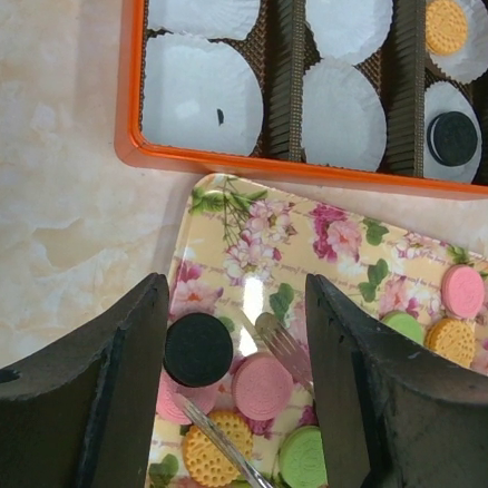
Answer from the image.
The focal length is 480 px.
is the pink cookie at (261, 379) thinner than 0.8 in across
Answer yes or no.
no
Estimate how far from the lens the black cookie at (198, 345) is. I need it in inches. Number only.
12.2
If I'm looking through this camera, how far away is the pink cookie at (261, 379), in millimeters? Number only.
333
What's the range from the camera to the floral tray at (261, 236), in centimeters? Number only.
34.5
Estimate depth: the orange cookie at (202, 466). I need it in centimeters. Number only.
31.3
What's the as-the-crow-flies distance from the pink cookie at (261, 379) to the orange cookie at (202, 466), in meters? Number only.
0.067
